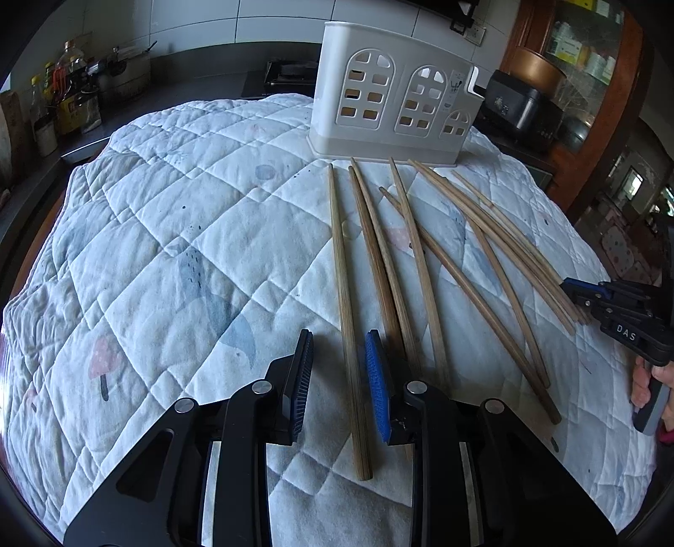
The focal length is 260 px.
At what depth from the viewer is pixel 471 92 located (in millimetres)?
209

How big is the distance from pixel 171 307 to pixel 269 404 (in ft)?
0.306

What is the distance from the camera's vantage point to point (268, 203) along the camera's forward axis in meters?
0.188

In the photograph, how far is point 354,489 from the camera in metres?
0.084

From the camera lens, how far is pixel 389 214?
20.4 cm

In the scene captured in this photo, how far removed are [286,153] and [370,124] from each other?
0.293 ft

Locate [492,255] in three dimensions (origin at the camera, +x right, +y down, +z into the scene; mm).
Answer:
(129, -14, 193)

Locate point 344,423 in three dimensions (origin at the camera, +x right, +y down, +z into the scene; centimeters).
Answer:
(0.2, 6.9, 10.4)

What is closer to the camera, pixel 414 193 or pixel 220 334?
pixel 220 334

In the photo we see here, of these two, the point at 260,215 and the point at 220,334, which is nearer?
the point at 220,334

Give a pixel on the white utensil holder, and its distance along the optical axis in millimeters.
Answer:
(392, 105), 211 millimeters

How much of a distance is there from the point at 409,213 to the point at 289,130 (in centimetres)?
19.3

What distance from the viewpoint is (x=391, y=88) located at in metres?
0.195

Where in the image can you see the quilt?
(168,253)

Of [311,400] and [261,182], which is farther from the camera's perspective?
[261,182]

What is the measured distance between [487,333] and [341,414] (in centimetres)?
10.6

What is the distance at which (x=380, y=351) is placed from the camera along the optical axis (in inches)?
3.93

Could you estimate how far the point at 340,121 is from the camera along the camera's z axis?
21.9 cm

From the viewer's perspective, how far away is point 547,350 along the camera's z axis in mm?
145
